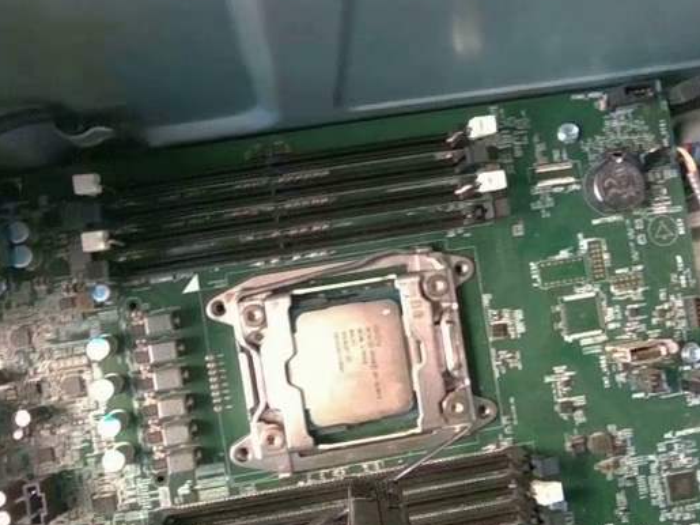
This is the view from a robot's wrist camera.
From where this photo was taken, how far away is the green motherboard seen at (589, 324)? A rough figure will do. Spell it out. twenty-one centimetres
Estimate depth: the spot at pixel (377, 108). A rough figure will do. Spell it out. twenty-one centimetres
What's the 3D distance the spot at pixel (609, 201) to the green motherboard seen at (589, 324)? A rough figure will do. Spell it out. five centimetres
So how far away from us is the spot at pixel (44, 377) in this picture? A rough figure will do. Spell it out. twenty centimetres
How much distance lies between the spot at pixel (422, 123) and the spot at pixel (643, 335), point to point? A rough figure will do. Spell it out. twelve centimetres
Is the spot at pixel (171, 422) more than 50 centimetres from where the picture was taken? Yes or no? no
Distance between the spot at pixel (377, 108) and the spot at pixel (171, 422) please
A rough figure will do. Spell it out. fourteen centimetres
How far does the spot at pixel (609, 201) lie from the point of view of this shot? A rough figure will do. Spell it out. twenty-one centimetres
